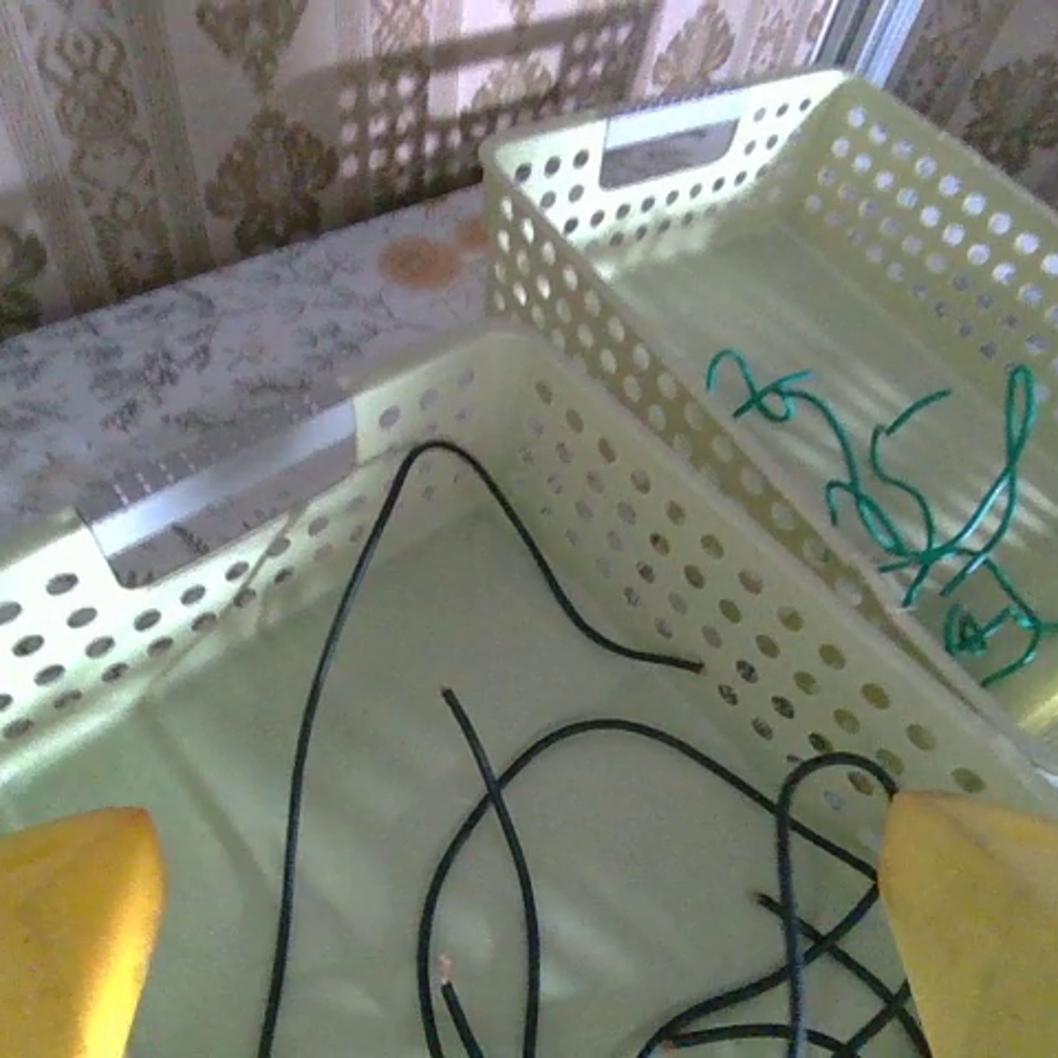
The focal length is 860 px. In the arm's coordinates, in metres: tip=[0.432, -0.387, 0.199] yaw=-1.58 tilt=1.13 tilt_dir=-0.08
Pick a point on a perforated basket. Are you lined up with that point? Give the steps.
Perforated basket: at (792, 221)
Spot straight below the gripper: (438, 1057)
Gap right in the image ≈ 0.173 m
Gap up in the image ≈ 0.379 m
Image right, in the arm's axes = (cos(yaw), sin(yaw)) = (cos(-1.58), sin(-1.58)) = (-0.009, -1.000)
Image up, in the arm's axes = (-sin(yaw), cos(yaw)) = (1.000, -0.009)
Move = gap right × image right + gap up × image up = 0.173 × (-0.009, -1.000) + 0.379 × (1.000, -0.009) = (0.377, -0.176) m
Target = tip + move = (0.432, -0.387) + (0.377, -0.176) = (0.809, -0.563) m
Length of the move = √(0.377² + (-0.176)²) = 0.416 m
Lined up (within 0.02 m)? 0.416 ≥ 0.02, so no
